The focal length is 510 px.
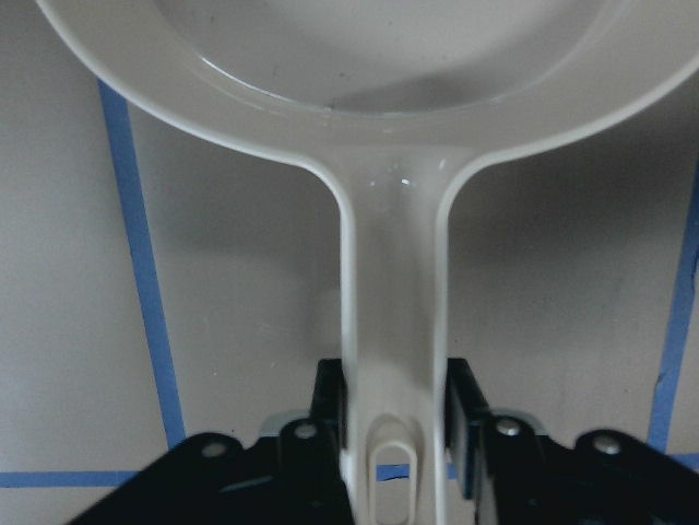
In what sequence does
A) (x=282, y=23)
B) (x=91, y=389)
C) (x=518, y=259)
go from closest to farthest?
(x=282, y=23) < (x=518, y=259) < (x=91, y=389)

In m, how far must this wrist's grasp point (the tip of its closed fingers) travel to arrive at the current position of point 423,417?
0.015

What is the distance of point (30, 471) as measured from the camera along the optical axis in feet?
0.842

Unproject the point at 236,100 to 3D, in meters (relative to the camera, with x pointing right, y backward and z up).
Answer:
(-0.046, -0.192, 0.060)

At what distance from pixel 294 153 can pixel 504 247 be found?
0.351ft

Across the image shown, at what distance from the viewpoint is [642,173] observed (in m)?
0.208

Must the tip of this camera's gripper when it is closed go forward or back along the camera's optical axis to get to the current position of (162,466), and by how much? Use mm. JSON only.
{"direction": "back", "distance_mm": 62}

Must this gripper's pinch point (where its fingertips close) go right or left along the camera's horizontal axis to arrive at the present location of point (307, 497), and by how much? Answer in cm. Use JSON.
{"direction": "left", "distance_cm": 2.0}

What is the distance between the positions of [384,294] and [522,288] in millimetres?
86

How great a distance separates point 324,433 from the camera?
109 millimetres

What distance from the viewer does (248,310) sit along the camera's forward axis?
22.8 cm

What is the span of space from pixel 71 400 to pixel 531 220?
0.227 m

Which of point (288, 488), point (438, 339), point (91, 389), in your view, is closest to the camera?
point (288, 488)

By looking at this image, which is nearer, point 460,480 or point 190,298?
point 460,480

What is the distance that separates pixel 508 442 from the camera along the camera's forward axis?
0.105 metres

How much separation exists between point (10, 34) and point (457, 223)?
0.188 metres

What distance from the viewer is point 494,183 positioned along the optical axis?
0.688 feet

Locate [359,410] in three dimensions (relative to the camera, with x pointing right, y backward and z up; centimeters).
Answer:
(0.0, -16.5, -4.8)

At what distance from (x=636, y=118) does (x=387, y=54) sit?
0.334 feet

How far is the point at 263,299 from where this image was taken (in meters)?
0.226

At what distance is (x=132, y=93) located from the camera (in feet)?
0.481

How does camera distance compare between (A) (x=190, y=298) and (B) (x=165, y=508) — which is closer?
(B) (x=165, y=508)

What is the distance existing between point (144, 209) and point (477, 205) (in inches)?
5.47

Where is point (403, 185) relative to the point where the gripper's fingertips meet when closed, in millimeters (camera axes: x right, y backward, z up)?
(3, -6, 63)

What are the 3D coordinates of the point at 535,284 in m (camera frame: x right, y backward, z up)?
(0.078, -0.224, -0.010)

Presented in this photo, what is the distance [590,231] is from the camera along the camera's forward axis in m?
0.216

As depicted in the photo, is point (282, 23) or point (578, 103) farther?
point (282, 23)
